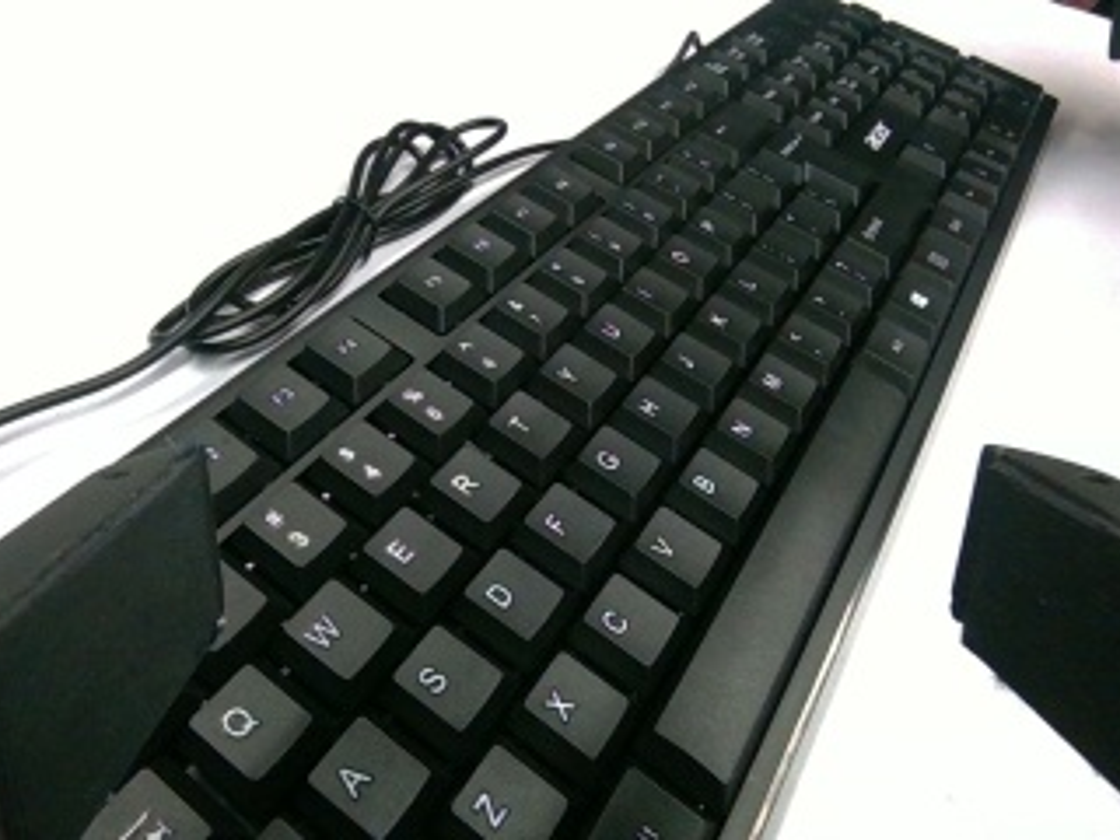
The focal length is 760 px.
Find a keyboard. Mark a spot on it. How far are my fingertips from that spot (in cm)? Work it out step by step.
Where the fingertips would meet: pixel (583, 470), depth: about 11.4 cm
Keyboard: pixel (561, 463), depth: about 16.0 cm
Ahead = object depth - fingertip depth = 16.0 - 11.4 = 4.6 cm
Right of the fingertips: about -0.1 cm
Down from the fingertips: about 0.2 cm
Total distance = sqrt(ahead^2 + right^2 + down^2) = sqrt(4.6^2 + (-0.1)^2 + 0.2^2) = 4.6 cm
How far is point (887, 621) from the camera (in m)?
0.164
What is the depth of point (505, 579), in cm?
13.6
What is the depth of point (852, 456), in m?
0.171
